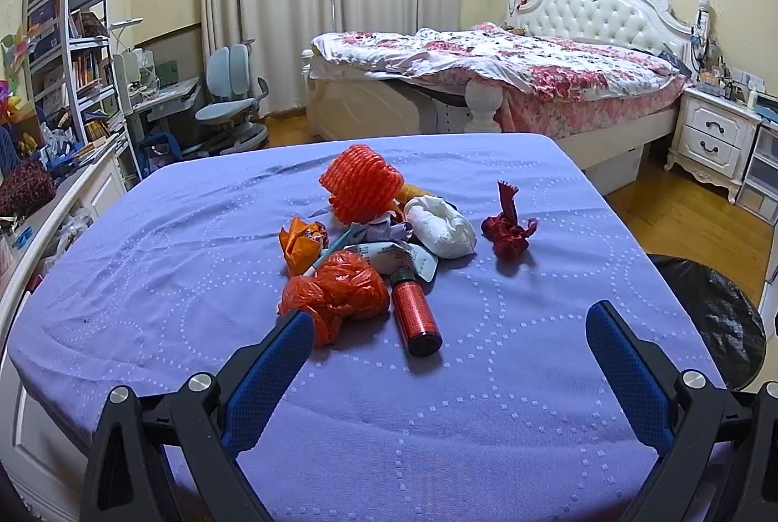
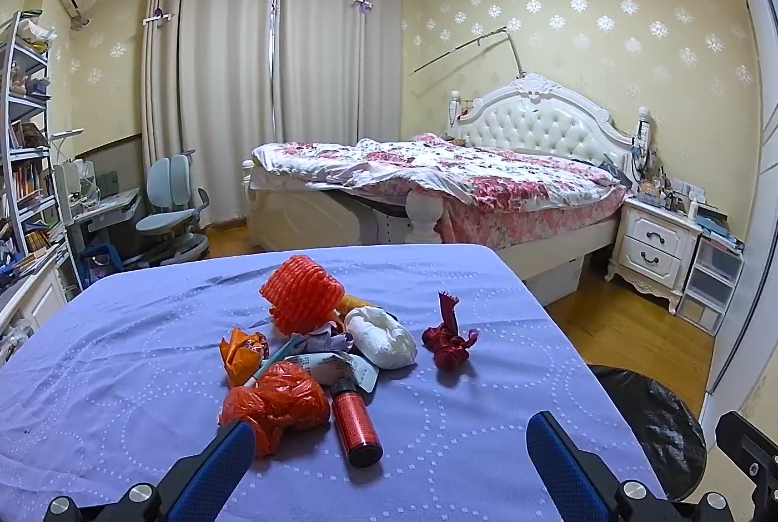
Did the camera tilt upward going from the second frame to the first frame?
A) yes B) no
B)

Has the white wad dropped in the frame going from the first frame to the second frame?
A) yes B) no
A)

